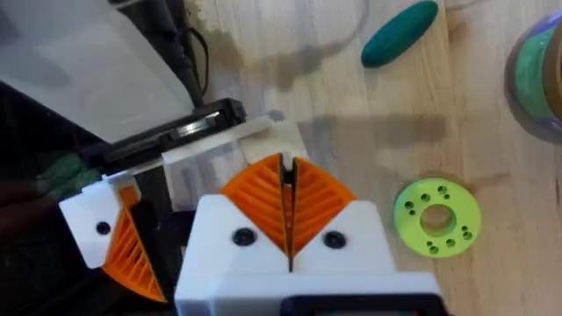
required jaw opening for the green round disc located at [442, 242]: 90 millimetres
